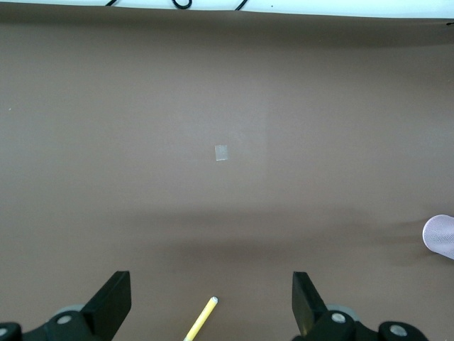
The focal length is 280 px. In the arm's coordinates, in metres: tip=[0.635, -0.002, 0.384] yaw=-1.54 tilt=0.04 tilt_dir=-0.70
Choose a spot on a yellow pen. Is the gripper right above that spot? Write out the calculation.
Yellow pen: at (211, 303)
Going straight down, the gripper lands at: (218, 194)
Gap right in the image: about -0.018 m
Gap up in the image: about -0.221 m
Image right, in the arm's axes = (cos(yaw), sin(yaw)) = (cos(-1.54), sin(-1.54)) = (0.031, -1.000)
Image up, in the arm's axes = (-sin(yaw), cos(yaw)) = (1.000, 0.031)
Move = gap right * image right + gap up * image up = -0.018 * (0.031, -1.000) + (-0.221) * (1.000, 0.031) = (-0.222, 0.011) m
Goal = tip + move = (0.635, -0.002) + (-0.222, 0.011) = (0.413, 0.009) m
Distance to move = sqrt((-0.222)^2 + 0.011^2) = 0.222 m
Lined up (within 0.02 m)? 0.222 >= 0.02, so no
